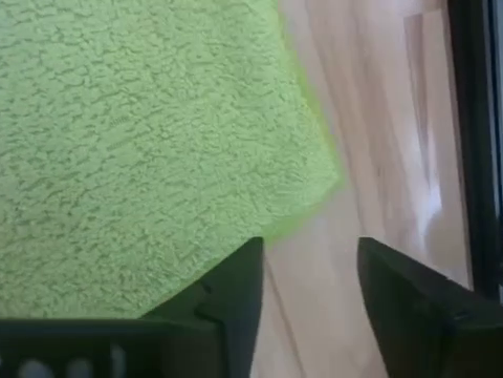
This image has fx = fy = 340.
the depth at the towel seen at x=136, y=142?
approx. 4.4 inches
Relative to my fingertips, how far to the side is the towel?
2.3 inches to the left
in gripper-cam coordinates, is the towel an up move or a down move?
up
